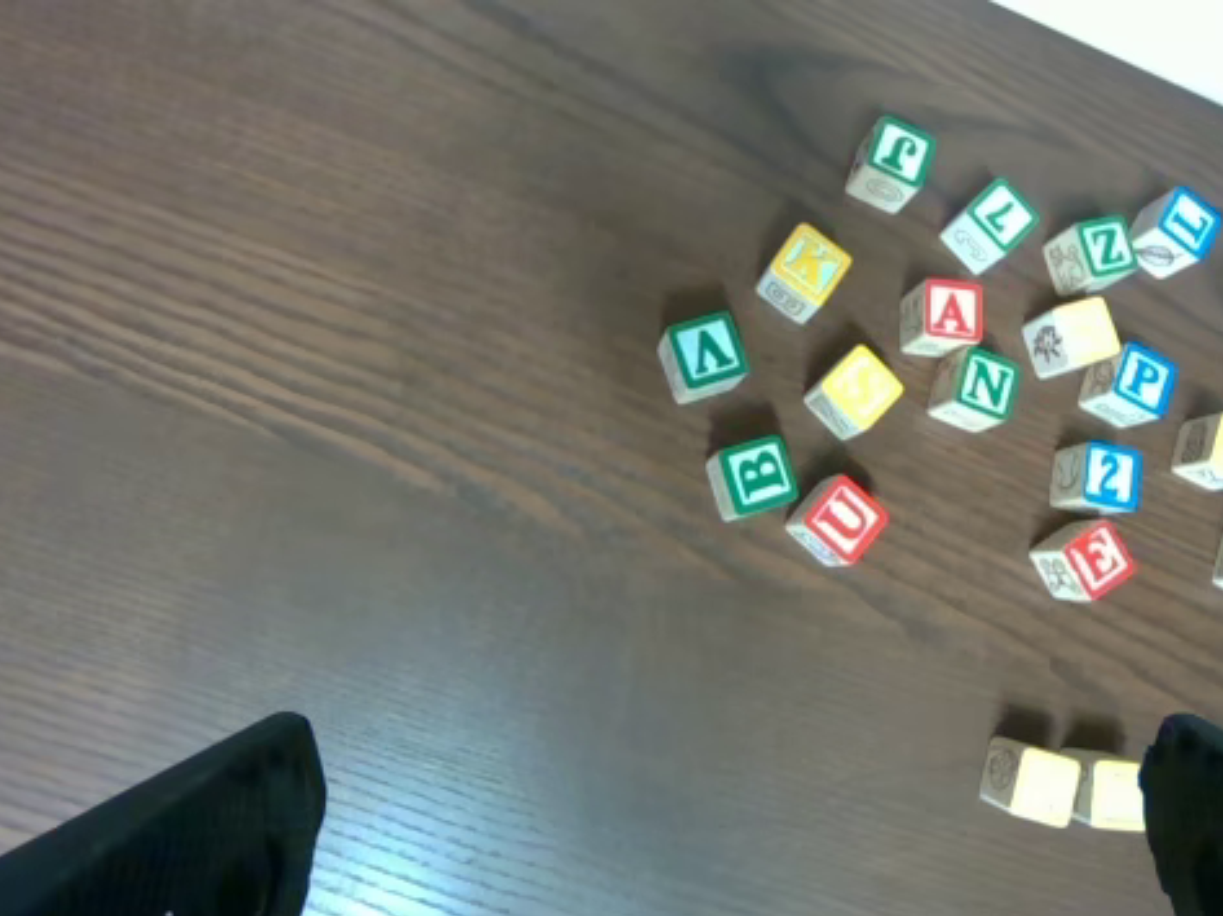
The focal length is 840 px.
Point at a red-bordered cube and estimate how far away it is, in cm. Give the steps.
Position in the image: (836, 521)
Opposite edges: (807, 495), (867, 548)
Apparent span = sqrt((867 - 807)^2 + (548 - 495)^2) = 80 px
Actual span: about 3.6 cm
Distance = focal length * actual span / apparent span = 840 * 3.6 / 80 = 37.8 cm
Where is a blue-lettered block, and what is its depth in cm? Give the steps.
Position in the image: (1128, 384)
Opposite edges: (1093, 367), (1167, 404)
Apparent span = sqrt((1167 - 1093)^2 + (404 - 367)^2) = 83 px
Actual span: about 4.0 cm
Distance = focal length * actual span / apparent span = 840 * 4.0 / 83 = 40.5 cm
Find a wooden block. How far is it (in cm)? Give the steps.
Position in the image: (808, 270)
Opposite edges: (779, 309), (829, 239)
Apparent span = sqrt((829 - 779)^2 + (309 - 239)^2) = 86 px
Actual span: about 3.9 cm
Distance = focal length * actual span / apparent span = 840 * 3.9 / 86 = 38.1 cm
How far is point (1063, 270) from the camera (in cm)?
44.0
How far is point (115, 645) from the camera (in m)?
0.338
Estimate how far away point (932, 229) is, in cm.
44.0
